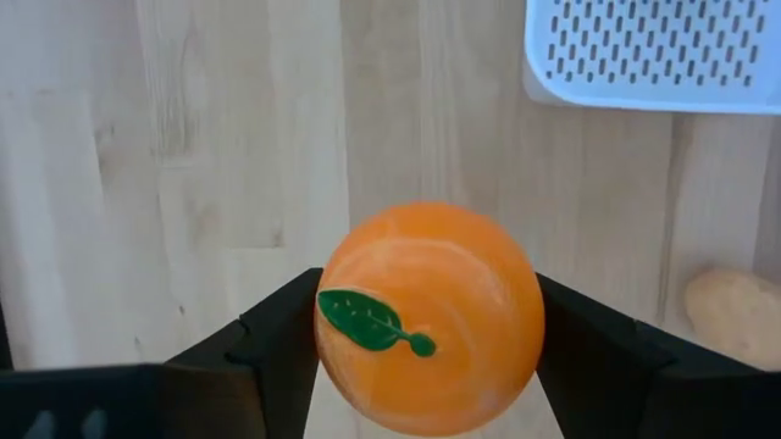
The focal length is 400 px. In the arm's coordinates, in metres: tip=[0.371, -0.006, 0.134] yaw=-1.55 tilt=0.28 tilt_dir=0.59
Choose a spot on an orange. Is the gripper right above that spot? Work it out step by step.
Orange: at (430, 316)
Going straight down, the gripper lands at: (430, 291)
Gap right in the picture ≈ 0.003 m
Gap up in the picture ≈ 0.005 m, ignoring height (the point only appears below the landing spot because of the viewpoint)
Picture right, in the arm's axes = (cos(yaw), sin(yaw)) = (cos(-1.55), sin(-1.55)) = (0.021, -1.000)
Picture up, in the arm's axes = (-sin(yaw), cos(yaw)) = (1.000, 0.021)
Move = gap right × picture right + gap up × picture up = 0.003 × (0.021, -1.000) + 0.005 × (1.000, 0.021) = (0.005, -0.003) m
Goal = tip + move = (0.371, -0.006) + (0.005, -0.003) = (0.376, -0.009) m
Length of the move = √(0.005² + (-0.003)²) = 0.006 m
Lined up (within 0.02 m)? 0.006 < 0.02, so yes
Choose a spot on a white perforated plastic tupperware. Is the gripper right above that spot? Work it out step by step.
White perforated plastic tupperware: at (601, 50)
Going straight down, the gripper lands at: (430, 291)
Gap right in the picture ≈ 0.085 m
Gap up in the picture ≈ 0.101 m
Picture right, in the arm's axes = (cos(yaw), sin(yaw)) = (cos(-1.55), sin(-1.55)) = (0.021, -1.000)
Picture up, in the arm's axes = (-sin(yaw), cos(yaw)) = (1.000, 0.021)
Move = gap right × picture right + gap up × picture up = 0.085 × (0.021, -1.000) + 0.101 × (1.000, 0.021) = (0.103, -0.083) m
Goal = tip + move = (0.371, -0.006) + (0.103, -0.083) = (0.474, -0.089) m
Length of the move = √(0.103² + (-0.083)²) = 0.132 m
Lined up (within 0.02 m)? 0.132 ≥ 0.02, so no
